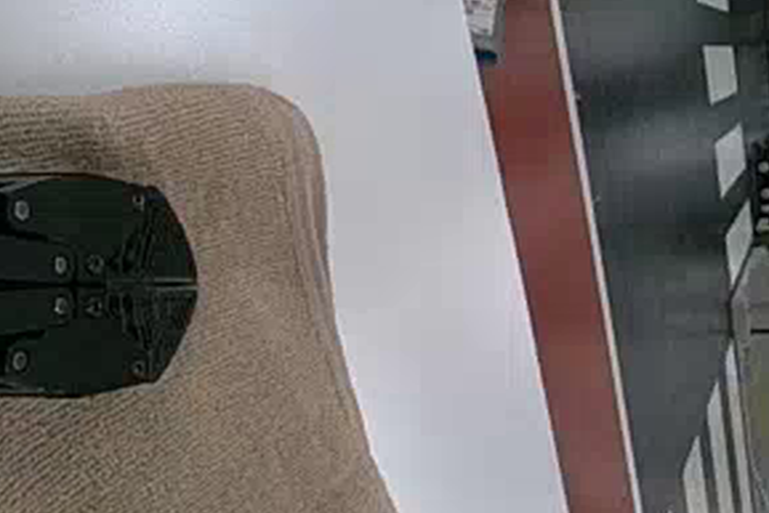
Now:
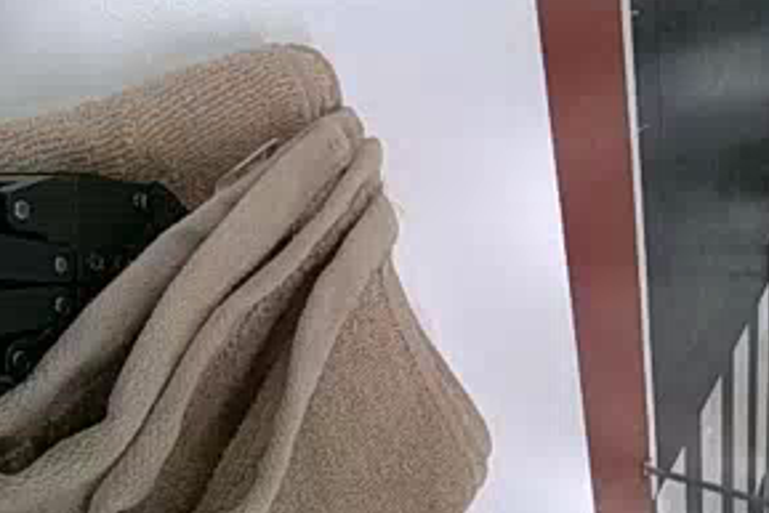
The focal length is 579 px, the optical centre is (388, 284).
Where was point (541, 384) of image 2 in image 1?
[504, 476]
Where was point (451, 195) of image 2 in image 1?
[405, 314]
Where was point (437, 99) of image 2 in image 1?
[388, 233]
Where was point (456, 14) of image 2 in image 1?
[399, 159]
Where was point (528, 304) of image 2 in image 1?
[485, 402]
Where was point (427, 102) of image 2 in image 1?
[378, 237]
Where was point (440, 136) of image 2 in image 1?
[392, 264]
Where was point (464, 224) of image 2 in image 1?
[419, 338]
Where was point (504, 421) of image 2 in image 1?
out of view
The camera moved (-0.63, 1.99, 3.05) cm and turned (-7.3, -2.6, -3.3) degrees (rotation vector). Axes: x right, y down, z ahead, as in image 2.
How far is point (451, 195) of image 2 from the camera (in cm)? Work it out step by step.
Same point in image 1: (405, 314)
Lens distortion: small
With the camera's turn undone = (405, 314) rotated by (7.3, 2.6, 3.3) degrees = (432, 242)
Parallax in y = 242 − 195 = 47 px
Pixels from centre = 242 − 284 = -42 px
Depth = (focal length × move down − pixels from centre × move ahead) / parallax = (579 × 1.99 − (-42) × 3.05) / 47 = (1152.21 − (-128.1)) / 47 = 1280.31 / 47 = 27.2 cm
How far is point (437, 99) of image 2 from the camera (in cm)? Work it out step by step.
Same point in image 1: (388, 233)
Lens distortion: small
With the camera's turn undone = (388, 233) rotated by (7.3, 2.6, 3.3) degrees = (420, 158)
Parallax in y = 158 − 99 = 59 px
Pixels from centre = 158 − 284 = -126 px
Depth = (focal length × move down − pixels from centre × move ahead) / parallax = (579 × 1.99 − (-126) × 3.05) / 59 = (1152.21 − (-384.3)) / 59 = 1536.51 / 59 = 26.0 cm
